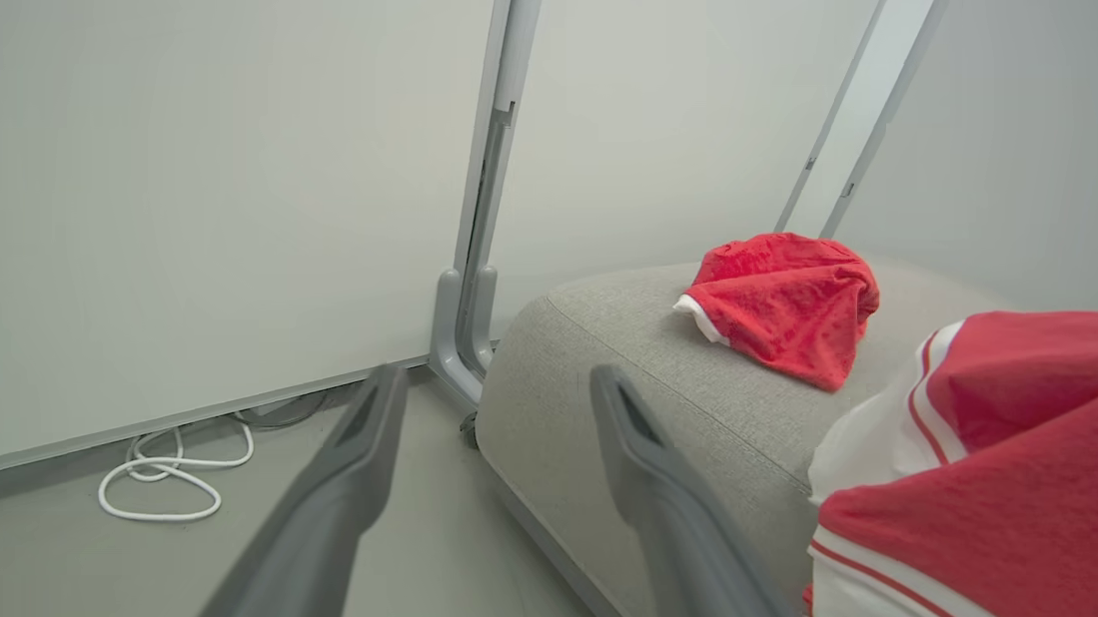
Which side of the seat cushion at x=747, y=420 do I nudge, right or left, so it ends up farther from the middle of the image? -> left
Where, left or right, would the seat cushion at x=747, y=420 be in a left-right mirrored copy of the picture? -> left
